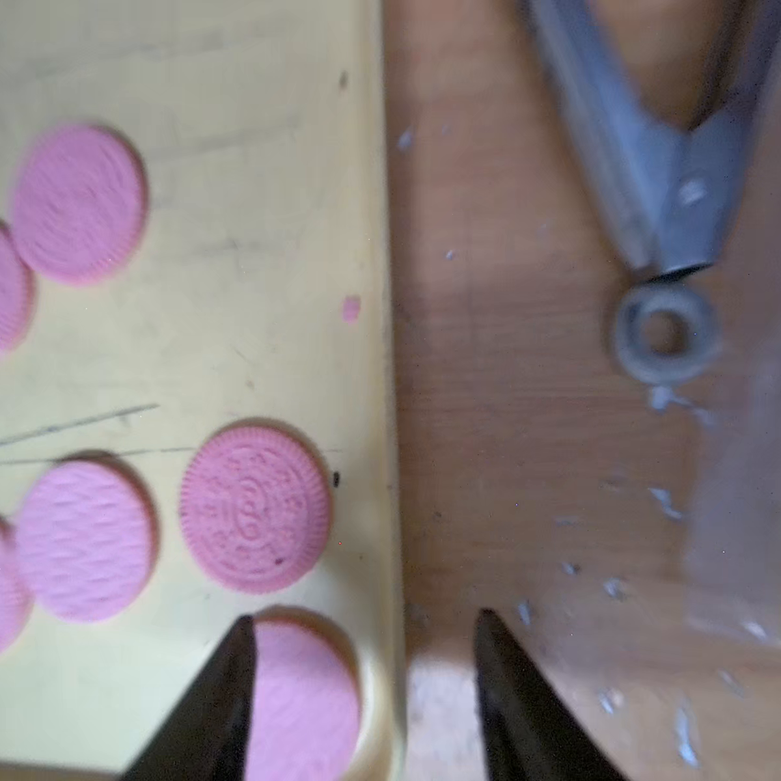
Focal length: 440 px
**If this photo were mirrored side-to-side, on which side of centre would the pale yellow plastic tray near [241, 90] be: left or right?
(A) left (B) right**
B

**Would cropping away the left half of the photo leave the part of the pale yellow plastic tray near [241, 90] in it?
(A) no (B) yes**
A

